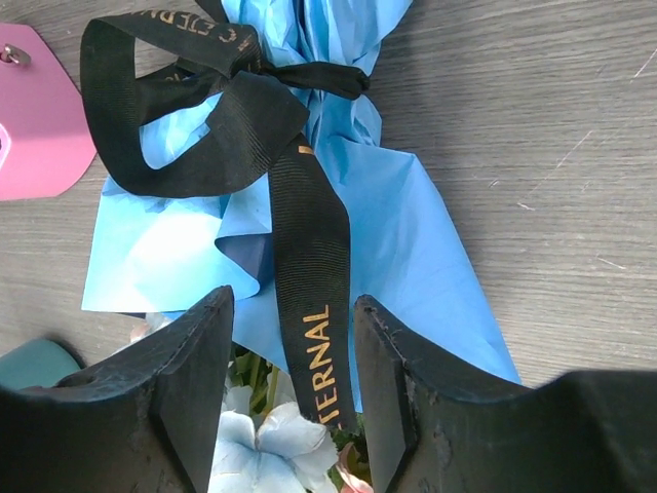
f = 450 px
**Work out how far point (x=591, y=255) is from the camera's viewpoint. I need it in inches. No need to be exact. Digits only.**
9

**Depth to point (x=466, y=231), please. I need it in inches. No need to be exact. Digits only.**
9

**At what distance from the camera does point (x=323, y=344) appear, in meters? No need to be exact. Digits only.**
0.15

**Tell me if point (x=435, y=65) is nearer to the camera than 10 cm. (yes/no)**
no

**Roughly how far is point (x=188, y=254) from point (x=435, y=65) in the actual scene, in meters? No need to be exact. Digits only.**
0.15

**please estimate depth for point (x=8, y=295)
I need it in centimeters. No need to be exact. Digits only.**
44

